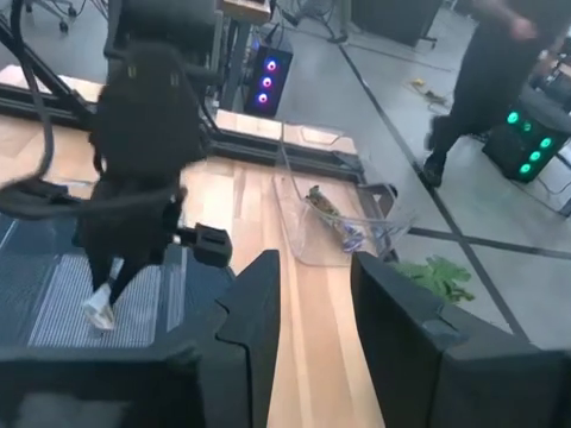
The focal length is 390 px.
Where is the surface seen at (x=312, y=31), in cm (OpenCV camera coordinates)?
(34.2, -234.4, 491.3)

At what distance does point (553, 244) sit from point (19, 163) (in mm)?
2989

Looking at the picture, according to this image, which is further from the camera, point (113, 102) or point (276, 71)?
point (276, 71)

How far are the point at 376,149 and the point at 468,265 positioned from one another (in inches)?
45.96

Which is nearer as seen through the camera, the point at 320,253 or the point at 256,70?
the point at 320,253

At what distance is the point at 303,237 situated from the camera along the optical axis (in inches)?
22.68

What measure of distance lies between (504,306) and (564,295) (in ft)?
1.636

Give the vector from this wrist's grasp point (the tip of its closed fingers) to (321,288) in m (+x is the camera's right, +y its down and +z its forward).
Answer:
(0.041, 0.086, 0.430)

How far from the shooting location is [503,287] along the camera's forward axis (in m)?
2.087

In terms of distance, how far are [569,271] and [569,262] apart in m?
0.118

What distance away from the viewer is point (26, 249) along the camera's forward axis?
0.449 meters

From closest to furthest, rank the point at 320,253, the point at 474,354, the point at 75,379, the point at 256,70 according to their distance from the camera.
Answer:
the point at 75,379
the point at 474,354
the point at 320,253
the point at 256,70

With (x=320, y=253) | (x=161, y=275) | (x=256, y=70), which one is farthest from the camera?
(x=256, y=70)

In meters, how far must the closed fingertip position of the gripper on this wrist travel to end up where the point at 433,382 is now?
0.050

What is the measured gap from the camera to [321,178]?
29.56 inches

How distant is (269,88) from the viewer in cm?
264.2

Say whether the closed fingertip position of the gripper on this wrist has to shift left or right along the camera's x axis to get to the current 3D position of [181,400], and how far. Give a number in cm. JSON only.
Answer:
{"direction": "left", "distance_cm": 1.8}

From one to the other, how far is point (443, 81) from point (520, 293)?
11.216 ft

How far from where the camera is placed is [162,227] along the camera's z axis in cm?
27.1

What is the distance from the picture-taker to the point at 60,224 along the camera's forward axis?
0.488m

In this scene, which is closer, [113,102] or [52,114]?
[113,102]

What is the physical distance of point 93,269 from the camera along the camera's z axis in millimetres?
325

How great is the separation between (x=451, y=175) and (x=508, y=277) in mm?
1046

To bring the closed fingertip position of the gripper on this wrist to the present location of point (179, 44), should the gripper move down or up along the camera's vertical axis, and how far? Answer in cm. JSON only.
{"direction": "up", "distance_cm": 14.5}

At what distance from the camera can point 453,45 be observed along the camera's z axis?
5347mm

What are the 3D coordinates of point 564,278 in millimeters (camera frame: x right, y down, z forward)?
(1667, 387, 2304)

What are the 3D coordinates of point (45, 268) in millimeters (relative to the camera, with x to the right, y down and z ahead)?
(-276, 62, 437)
